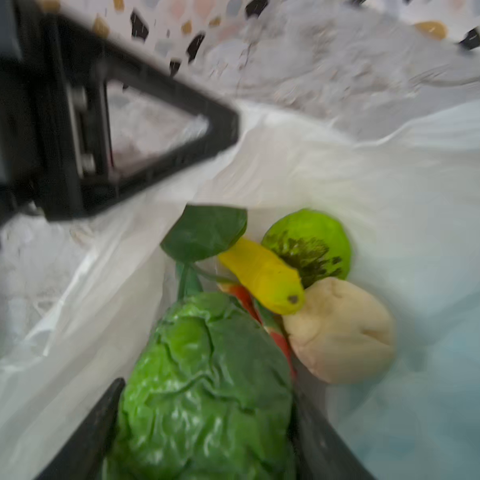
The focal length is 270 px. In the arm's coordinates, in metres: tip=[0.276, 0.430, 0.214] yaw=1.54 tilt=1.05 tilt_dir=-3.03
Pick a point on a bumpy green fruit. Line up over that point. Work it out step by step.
Bumpy green fruit: pixel (200, 386)
Going straight down, the gripper lands at: (201, 390)
Gap right in the image: about 0.005 m
Gap up in the image: about -0.001 m
Image right, in the arm's axes = (cos(yaw), sin(yaw)) = (cos(1.54), sin(1.54)) = (0.031, 1.000)
Image up, in the arm's axes = (-sin(yaw), cos(yaw)) = (-1.000, 0.031)
Move = gap right * image right + gap up * image up = 0.005 * (0.031, 1.000) + (-0.001) * (-1.000, 0.031) = (0.001, 0.005) m
Goal = tip + move = (0.276, 0.430) + (0.001, 0.005) = (0.277, 0.435) m
Length of the move = sqrt(0.001^2 + 0.005^2) = 0.005 m
Already lined up (within 0.02 m)? 0.005 < 0.02, so yes
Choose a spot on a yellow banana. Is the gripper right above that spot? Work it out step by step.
Yellow banana: pixel (262, 276)
Going straight down, the gripper lands at: (201, 390)
Gap right in the image: about 0.026 m
Gap up in the image: about 0.071 m
Image right, in the arm's axes = (cos(yaw), sin(yaw)) = (cos(1.54), sin(1.54)) = (0.031, 1.000)
Image up, in the arm's axes = (-sin(yaw), cos(yaw)) = (-1.000, 0.031)
Move = gap right * image right + gap up * image up = 0.026 * (0.031, 1.000) + 0.071 * (-1.000, 0.031) = (-0.070, 0.028) m
Goal = tip + move = (0.276, 0.430) + (-0.070, 0.028) = (0.206, 0.458) m
Length of the move = sqrt((-0.070)^2 + 0.028^2) = 0.075 m
Lined up (within 0.02 m)? 0.075 >= 0.02, so no
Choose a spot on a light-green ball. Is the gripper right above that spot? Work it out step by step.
Light-green ball: pixel (308, 245)
Going straight down, the gripper lands at: (201, 390)
Gap right in the image: about 0.065 m
Gap up in the image: about 0.104 m
Image right, in the arm's axes = (cos(yaw), sin(yaw)) = (cos(1.54), sin(1.54)) = (0.031, 1.000)
Image up, in the arm's axes = (-sin(yaw), cos(yaw)) = (-1.000, 0.031)
Move = gap right * image right + gap up * image up = 0.065 * (0.031, 1.000) + 0.104 * (-1.000, 0.031) = (-0.102, 0.068) m
Goal = tip + move = (0.276, 0.430) + (-0.102, 0.068) = (0.174, 0.498) m
Length of the move = sqrt((-0.102)^2 + 0.068^2) = 0.123 m
Lined up (within 0.02 m)? 0.123 >= 0.02, so no
